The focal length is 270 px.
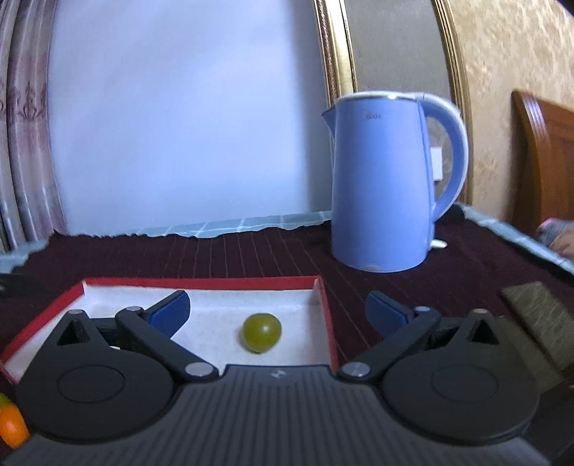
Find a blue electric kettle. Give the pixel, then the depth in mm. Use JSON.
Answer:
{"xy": [383, 185], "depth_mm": 307}

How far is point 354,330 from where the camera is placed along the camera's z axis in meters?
0.23

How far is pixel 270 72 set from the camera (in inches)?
27.45

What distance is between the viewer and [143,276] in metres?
0.37

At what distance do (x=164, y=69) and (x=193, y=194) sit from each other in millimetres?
453

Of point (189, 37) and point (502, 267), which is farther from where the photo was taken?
point (189, 37)

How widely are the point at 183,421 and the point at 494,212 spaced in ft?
3.14

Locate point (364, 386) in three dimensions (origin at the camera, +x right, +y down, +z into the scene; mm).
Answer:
(19, 36, 50)

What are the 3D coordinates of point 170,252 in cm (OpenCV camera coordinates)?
(-19.3, 4.3, 45.2)

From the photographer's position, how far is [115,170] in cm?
86.1

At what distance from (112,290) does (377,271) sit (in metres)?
0.35

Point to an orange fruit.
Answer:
(10, 423)

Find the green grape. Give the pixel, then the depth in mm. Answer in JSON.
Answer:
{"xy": [261, 332], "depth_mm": 206}

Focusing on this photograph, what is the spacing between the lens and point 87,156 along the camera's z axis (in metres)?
0.85

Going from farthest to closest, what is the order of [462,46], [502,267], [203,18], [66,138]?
[66,138]
[203,18]
[462,46]
[502,267]

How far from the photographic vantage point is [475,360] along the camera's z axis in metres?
0.05

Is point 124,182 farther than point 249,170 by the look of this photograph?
Yes

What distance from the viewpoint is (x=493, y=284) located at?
9.63 inches

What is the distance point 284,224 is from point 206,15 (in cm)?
74.5

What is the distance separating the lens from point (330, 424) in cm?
4.0
